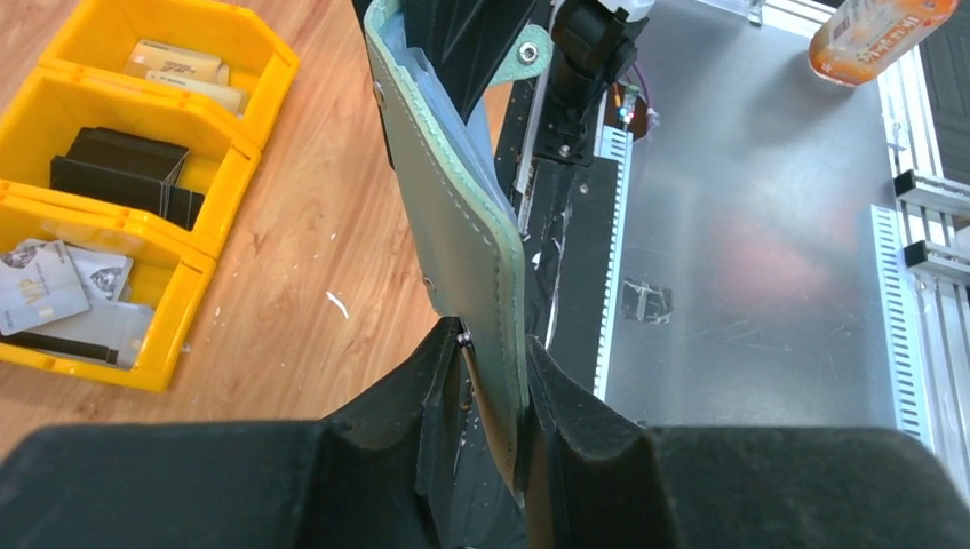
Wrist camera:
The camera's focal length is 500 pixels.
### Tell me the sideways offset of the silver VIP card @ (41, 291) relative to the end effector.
365 millimetres left.

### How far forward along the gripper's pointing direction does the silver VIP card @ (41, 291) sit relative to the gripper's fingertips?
156 millimetres in the pointing direction.

